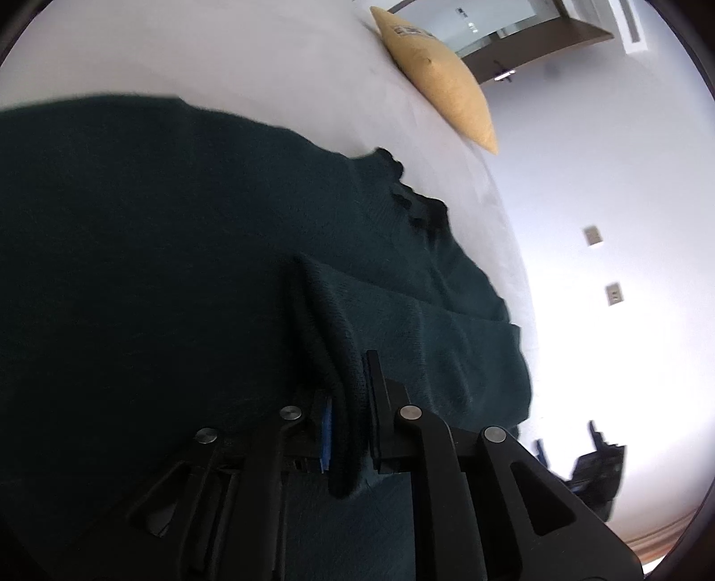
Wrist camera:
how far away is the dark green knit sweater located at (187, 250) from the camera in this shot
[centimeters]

approx. 10.8 centimeters

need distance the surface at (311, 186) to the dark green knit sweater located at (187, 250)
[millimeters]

approx. 87 millimeters

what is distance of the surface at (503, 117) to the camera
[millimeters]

approx. 1701 millimeters

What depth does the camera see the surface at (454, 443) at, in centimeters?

approx. 7.2 centimeters

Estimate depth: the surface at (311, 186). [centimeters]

approx. 16.2 centimeters

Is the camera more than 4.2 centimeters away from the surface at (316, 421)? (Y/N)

Y

